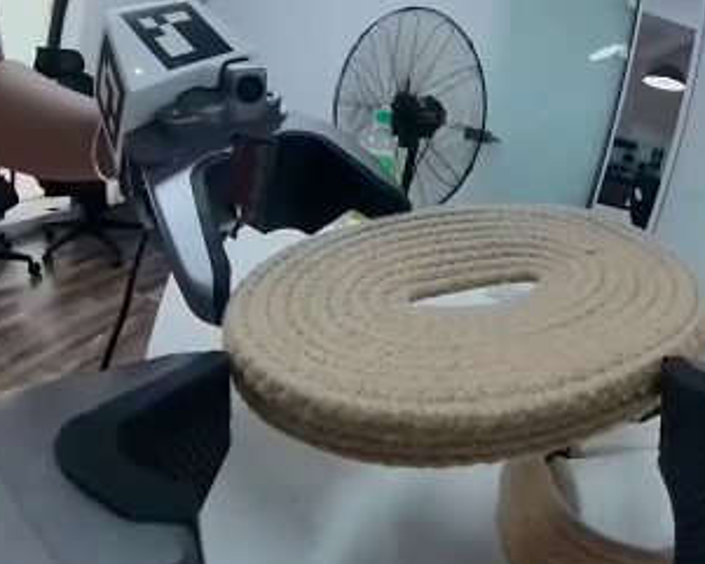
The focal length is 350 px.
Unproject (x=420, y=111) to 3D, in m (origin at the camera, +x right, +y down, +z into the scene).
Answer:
(0.226, -0.601, 1.138)

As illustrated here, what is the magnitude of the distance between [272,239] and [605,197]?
2150mm

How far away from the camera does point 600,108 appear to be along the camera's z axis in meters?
1.62

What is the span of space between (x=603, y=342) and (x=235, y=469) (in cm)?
23.9

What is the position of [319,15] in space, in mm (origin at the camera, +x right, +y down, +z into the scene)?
(-311, -1772, 2000)

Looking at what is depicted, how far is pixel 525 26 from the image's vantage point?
157.6 centimetres

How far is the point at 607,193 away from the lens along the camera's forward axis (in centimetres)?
181.4

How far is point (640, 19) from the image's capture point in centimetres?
125.1

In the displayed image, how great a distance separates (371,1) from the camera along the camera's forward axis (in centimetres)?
184.3

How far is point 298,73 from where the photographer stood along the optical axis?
2.22 meters

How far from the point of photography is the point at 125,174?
19.2 cm

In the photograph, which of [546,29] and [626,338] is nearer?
[626,338]

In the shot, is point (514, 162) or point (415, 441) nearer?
point (415, 441)

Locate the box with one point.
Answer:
(586,537)

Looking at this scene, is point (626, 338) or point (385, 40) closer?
point (626, 338)

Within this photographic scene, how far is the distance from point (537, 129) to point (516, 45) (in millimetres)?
554

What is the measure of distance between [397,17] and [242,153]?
114.8cm

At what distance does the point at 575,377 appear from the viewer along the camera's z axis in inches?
2.69
